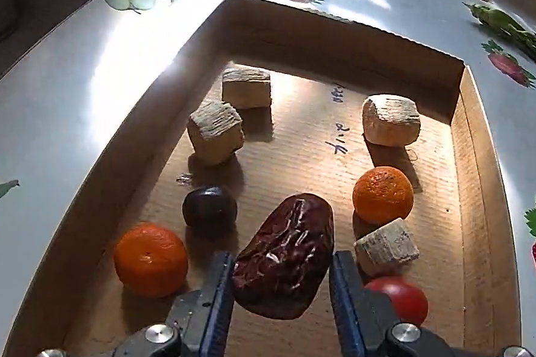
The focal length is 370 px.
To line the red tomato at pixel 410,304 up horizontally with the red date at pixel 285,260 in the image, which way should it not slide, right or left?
right

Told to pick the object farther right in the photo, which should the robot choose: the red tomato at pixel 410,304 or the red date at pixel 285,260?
the red tomato

